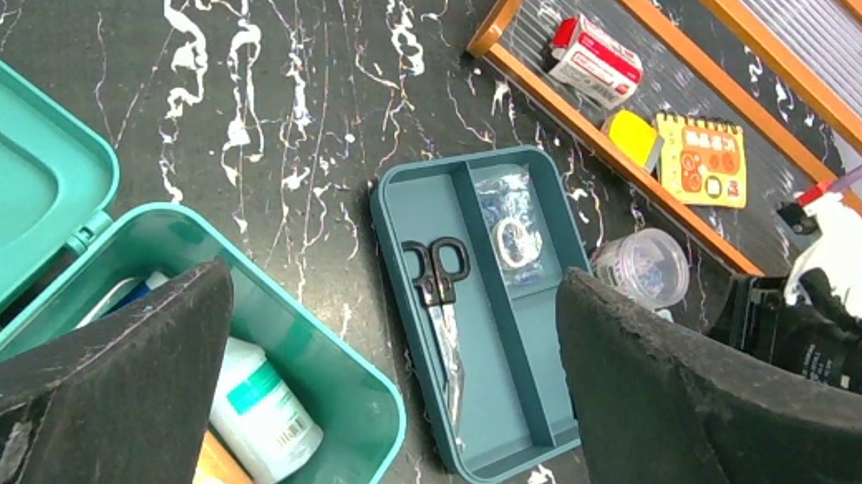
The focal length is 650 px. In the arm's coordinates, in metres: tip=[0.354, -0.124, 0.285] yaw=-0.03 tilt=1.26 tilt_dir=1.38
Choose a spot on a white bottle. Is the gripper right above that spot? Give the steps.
White bottle: pixel (261, 418)
Spot straight below the gripper: (190, 374)
Error right in the image ~ 0.030 m
Error up in the image ~ -0.025 m
Image right, in the arm's axes = (cos(yaw), sin(yaw)) = (cos(-0.03), sin(-0.03)) = (1.000, -0.030)
Image up, in the arm's axes = (-sin(yaw), cos(yaw)) = (0.030, 1.000)
Move = error right * image right + error up * image up = 0.030 * (1.000, -0.030) + (-0.025) * (0.030, 1.000) = (0.029, -0.026) m
New position = tip + move = (0.354, -0.124) + (0.029, -0.026) = (0.383, -0.150) m
Distance to move = sqrt(0.029**2 + (-0.026)**2) = 0.039 m
Lined up (within 0.02 m)? 0.039 >= 0.02, so no
